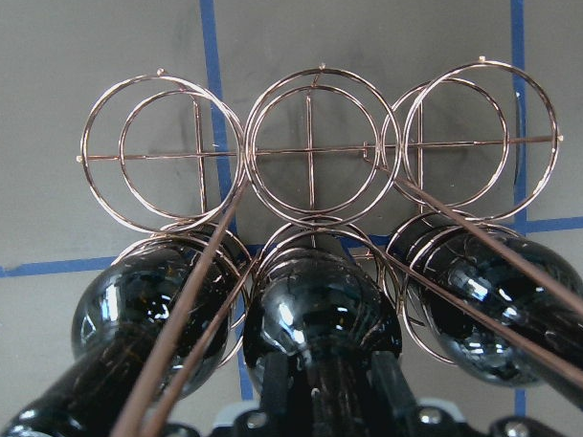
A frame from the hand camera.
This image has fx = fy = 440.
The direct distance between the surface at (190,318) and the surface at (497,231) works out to 163 millimetres.
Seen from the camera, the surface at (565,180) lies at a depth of 357 millimetres.
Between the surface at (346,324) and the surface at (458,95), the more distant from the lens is the surface at (458,95).
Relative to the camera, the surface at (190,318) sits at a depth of 194 millimetres.
